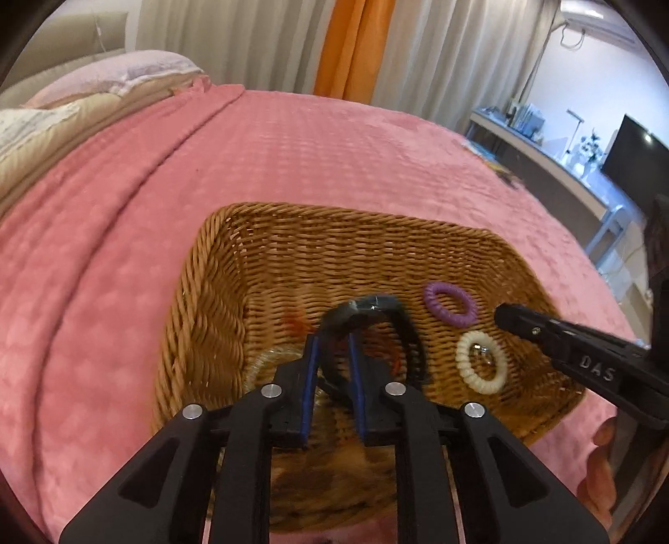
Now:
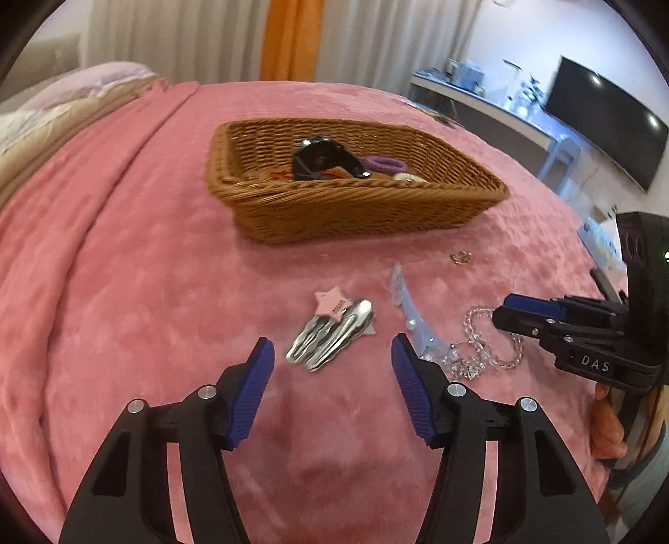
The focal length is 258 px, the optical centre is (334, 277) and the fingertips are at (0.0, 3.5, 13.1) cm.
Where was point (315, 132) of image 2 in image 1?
[359, 239]
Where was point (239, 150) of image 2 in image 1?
[240, 256]
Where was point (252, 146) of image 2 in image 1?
[261, 249]
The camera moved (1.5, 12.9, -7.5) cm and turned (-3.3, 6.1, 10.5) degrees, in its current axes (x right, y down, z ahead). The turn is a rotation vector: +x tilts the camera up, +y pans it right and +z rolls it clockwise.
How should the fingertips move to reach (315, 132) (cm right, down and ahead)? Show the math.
In image 1: (359, 239)
Lens distortion: too large to triangulate
Estimated depth ≈ 27.5 cm
Right of the camera ≈ -2.3 cm
Down from the camera ≈ -17.3 cm
Offset = (right, down, depth) - fingertips = (-2.3, -17.3, 27.5) - (0.0, 3.5, 13.1) = (-2.3, -20.8, 14.4) cm
Would the fingertips close on that exact spot? no
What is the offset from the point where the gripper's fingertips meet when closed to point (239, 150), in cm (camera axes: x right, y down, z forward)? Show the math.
In image 1: (240, 256)
Lens distortion: too large to triangulate
Estimated depth ≈ 24.7 cm
Right of the camera ≈ -10.4 cm
Down from the camera ≈ -13.9 cm
Offset = (right, down, depth) - fingertips = (-10.4, -13.9, 24.7) - (0.0, 3.5, 13.1) = (-10.4, -17.4, 11.6) cm
Would the fingertips close on that exact spot? no
